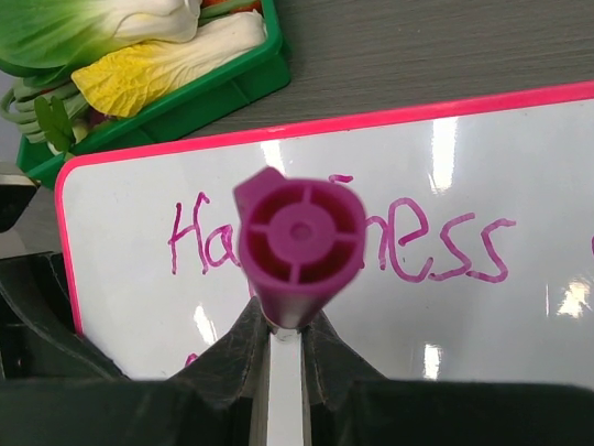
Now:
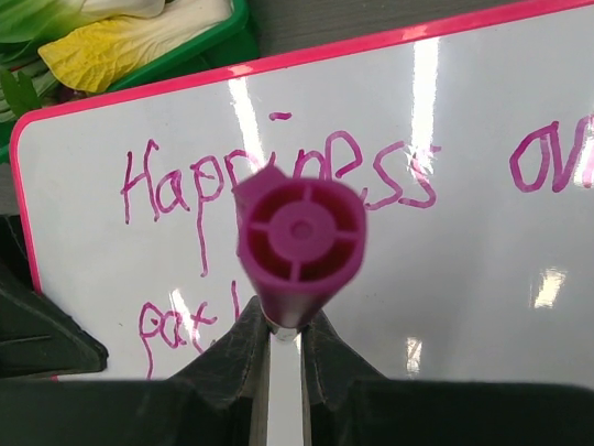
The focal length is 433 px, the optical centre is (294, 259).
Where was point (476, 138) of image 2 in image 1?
[554, 216]
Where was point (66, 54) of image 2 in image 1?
[99, 79]
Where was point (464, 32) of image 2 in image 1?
[545, 108]
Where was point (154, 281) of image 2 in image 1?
[201, 332]
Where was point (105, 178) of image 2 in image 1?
[151, 227]
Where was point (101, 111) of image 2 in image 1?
[150, 161]
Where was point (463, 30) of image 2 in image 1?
[543, 105]
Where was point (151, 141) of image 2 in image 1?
[201, 194]
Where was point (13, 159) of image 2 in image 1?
[58, 201]
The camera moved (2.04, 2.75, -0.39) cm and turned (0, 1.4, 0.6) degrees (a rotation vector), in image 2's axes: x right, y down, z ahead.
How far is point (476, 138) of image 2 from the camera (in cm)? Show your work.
Same point in image 1: (554, 216)
Lens distortion: small
Corrected for the turn = (554, 216) rotated by (0, -1.4, -0.6) degrees = (539, 214)
Shift in y = 214 - 138 = 76 px
Pixels from centre = 214 - 259 = -45 px
Depth = (focal length · move down - pixels from centre · move ahead) / shift = (433 · 2.75 - (-45) · (-0.39)) / 76 = (1190.75 - 17.55) / 76 = 1173.2 / 76 = 15.4 cm
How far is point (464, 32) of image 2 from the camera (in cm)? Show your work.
Same point in image 1: (545, 108)
Lens distortion: small
Corrected for the turn = (545, 108) rotated by (0, -1.4, -0.6) degrees = (529, 108)
Shift in y = 108 - 32 = 76 px
Pixels from centre = 108 - 259 = -151 px
Depth = (focal length · move down - pixels from centre · move ahead) / shift = (433 · 2.75 - (-151) · (-0.39)) / 76 = (1190.75 - 58.89) / 76 = 1131.86 / 76 = 14.9 cm
